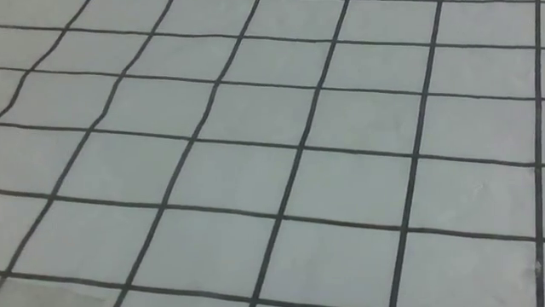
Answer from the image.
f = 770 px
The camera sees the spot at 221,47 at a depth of 40.1 cm.
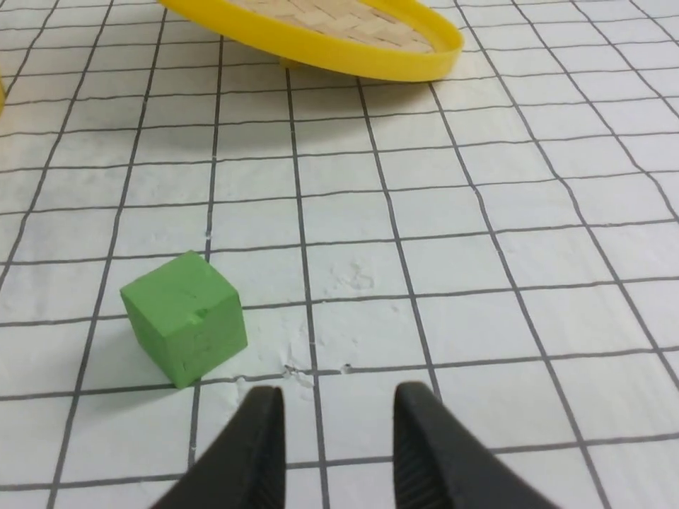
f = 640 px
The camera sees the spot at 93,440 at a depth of 23.7 cm.
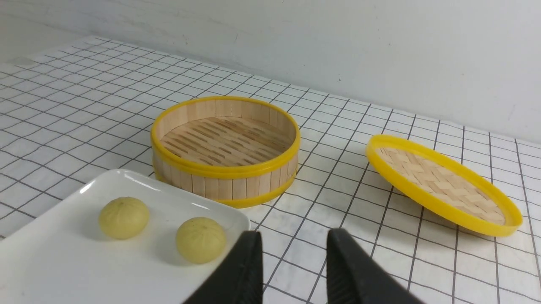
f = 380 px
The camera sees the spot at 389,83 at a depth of 81.7 cm.
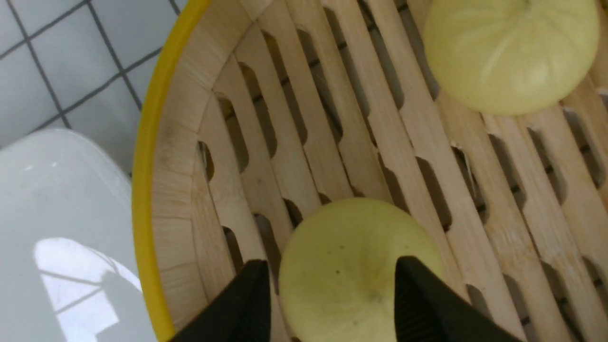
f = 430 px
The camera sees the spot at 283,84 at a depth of 19.7 cm.
